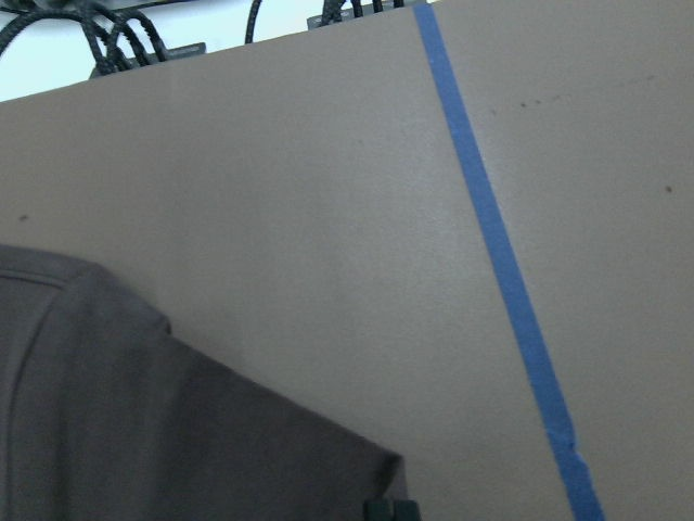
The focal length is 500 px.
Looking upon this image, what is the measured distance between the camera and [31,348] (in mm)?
216

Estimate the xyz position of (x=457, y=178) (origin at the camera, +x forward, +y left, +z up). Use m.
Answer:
(0.228, -0.049, 0.037)

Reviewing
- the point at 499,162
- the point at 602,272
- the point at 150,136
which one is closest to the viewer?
the point at 602,272

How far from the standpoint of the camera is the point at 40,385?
0.209 metres

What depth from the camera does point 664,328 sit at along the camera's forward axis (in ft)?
0.631

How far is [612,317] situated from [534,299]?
1.17 inches

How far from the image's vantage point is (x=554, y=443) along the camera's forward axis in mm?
181

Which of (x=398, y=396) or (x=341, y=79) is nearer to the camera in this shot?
(x=398, y=396)

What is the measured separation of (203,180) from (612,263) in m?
0.186

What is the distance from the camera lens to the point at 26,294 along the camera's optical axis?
0.227m

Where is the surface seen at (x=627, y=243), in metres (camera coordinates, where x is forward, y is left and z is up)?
(0.207, -0.115, 0.006)

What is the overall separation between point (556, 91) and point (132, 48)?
10.80 inches

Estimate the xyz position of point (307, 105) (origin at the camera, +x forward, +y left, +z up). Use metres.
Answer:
(0.254, 0.021, 0.077)

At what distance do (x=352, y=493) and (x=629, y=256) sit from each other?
144 mm

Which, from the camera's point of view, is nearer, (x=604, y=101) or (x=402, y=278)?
(x=402, y=278)

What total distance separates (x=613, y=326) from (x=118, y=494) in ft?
0.656

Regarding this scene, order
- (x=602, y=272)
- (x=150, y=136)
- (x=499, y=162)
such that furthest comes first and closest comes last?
1. (x=150, y=136)
2. (x=499, y=162)
3. (x=602, y=272)

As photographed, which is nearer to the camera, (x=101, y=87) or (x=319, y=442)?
(x=319, y=442)

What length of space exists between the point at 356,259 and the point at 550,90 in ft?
0.415

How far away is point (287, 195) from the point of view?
0.768ft

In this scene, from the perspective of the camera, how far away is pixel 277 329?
209 millimetres

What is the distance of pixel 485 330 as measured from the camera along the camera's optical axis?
199 millimetres

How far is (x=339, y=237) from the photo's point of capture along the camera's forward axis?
8.77 inches
